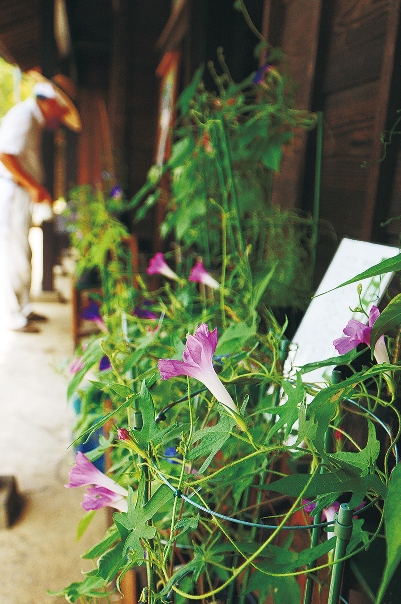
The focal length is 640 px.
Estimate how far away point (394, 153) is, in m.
0.817
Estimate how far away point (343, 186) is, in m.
1.000
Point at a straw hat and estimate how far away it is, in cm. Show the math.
Location: (60, 94)
Edges: (35, 69), (81, 128)
Apparent span = sqrt((81 - 35)**2 + (128 - 69)**2) = 75 px
Physical span ~ 32.9 cm
Distance from the camera = focal length * physical span / apparent span = 640 * 32.9 / 75 = 280.7 cm
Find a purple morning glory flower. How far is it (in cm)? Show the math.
Location: (200, 366)
Edges: (187, 338), (244, 429)
Apparent span = sqrt((244 - 187)**2 + (429 - 338)**2) = 107 px
Physical span ~ 6.8 cm
Distance from the camera = focal length * physical span / apparent span = 640 * 6.8 / 107 = 40.7 cm
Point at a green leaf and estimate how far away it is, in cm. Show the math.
Location: (328, 485)
Edges: (258, 487), (386, 487)
Apparent span = 386 - 258 = 128 px
Physical span ~ 7.2 cm
Distance from the camera = focal length * physical span / apparent span = 640 * 7.2 / 128 = 36.0 cm
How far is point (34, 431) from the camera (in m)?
1.501
